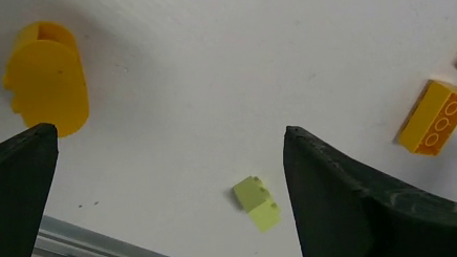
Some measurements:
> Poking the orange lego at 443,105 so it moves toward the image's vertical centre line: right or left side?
Right.
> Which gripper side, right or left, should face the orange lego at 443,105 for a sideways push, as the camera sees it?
Right.
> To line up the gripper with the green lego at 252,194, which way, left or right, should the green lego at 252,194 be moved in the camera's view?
Left.
